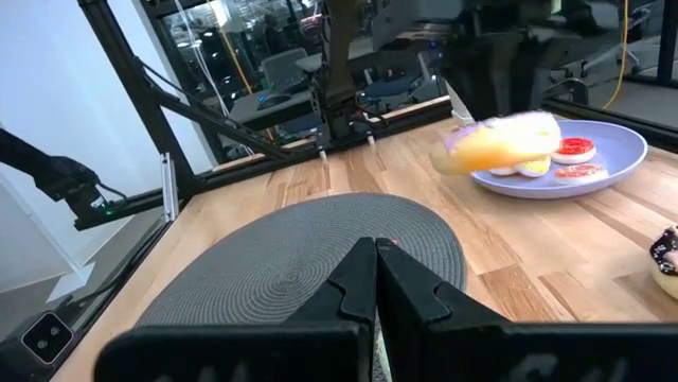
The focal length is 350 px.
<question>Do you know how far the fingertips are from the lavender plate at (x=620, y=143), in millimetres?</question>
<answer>around 446 millimetres</answer>
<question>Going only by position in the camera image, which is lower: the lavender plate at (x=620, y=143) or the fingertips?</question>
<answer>the fingertips</answer>
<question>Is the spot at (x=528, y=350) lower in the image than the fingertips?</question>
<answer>yes</answer>
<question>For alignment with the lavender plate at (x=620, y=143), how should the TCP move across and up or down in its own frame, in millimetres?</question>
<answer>right 319 millimetres; down 34 millimetres</answer>
